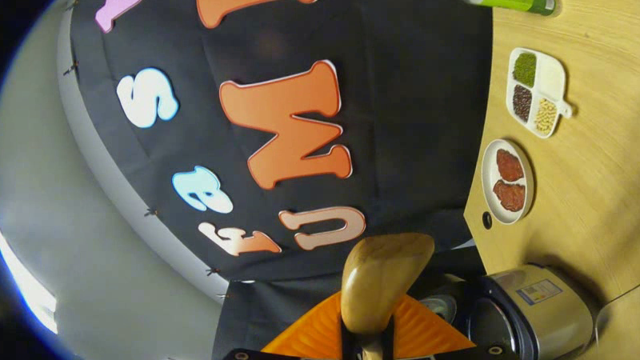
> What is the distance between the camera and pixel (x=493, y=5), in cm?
Looks like 22.2 centimeters.
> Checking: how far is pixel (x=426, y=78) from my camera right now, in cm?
Its depth is about 55.6 centimeters.
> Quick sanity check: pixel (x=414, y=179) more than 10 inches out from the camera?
Yes.
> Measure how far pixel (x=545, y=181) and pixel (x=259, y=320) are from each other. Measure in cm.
Around 141.0 centimeters.
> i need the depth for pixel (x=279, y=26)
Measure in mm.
Around 491 millimeters.
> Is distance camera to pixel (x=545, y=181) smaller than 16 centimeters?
No.
